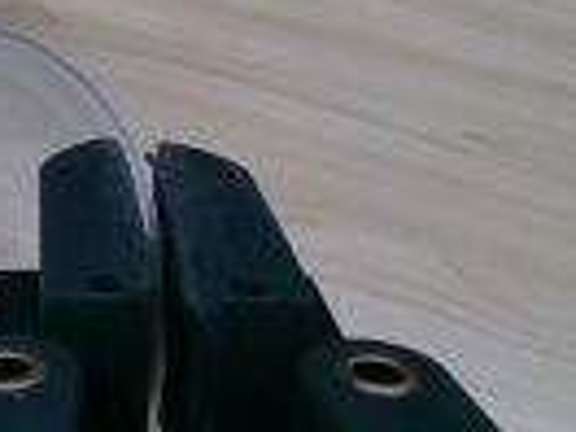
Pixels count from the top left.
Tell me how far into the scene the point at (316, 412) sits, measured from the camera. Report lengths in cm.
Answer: 7
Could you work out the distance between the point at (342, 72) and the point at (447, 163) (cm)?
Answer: 6
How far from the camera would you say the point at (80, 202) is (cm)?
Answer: 9
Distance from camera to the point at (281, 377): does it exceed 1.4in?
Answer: Yes.
